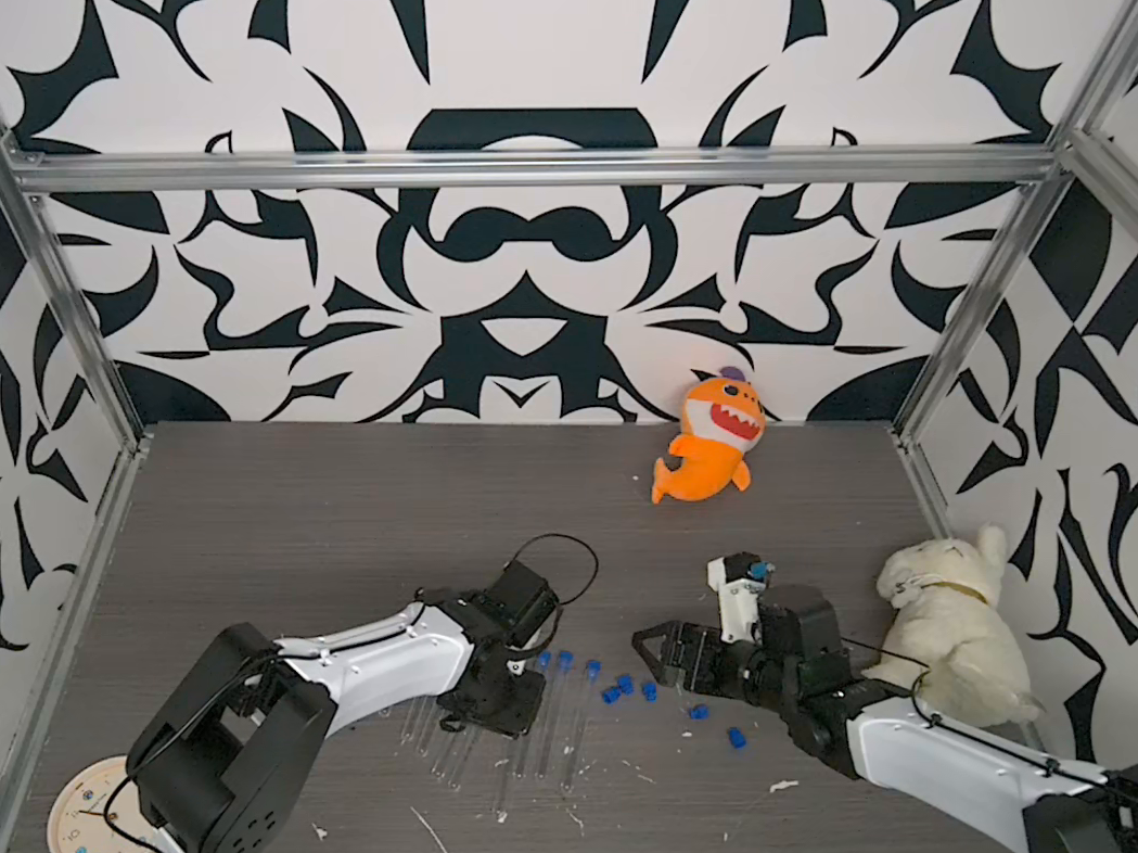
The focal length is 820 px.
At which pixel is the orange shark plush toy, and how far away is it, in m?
(721, 418), 1.142 m
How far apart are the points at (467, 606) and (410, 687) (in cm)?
12.7
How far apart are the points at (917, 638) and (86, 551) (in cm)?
107.2
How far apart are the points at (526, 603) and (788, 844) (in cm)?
39.2
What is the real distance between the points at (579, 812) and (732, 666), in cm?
23.5
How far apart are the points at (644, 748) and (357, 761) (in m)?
0.321
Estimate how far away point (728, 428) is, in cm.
114.3
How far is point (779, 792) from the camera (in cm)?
88.6
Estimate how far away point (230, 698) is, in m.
0.549
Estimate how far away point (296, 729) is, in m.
0.483
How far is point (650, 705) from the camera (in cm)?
95.7
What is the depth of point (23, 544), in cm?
101.2
